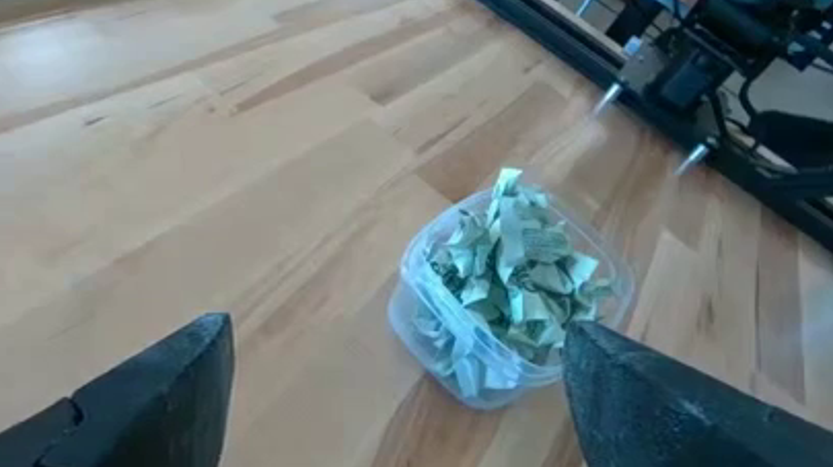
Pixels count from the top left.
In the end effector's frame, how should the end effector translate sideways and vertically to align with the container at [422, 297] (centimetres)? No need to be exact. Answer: right 2 centimetres; down 7 centimetres
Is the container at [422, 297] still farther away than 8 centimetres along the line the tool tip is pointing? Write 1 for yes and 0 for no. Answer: 1
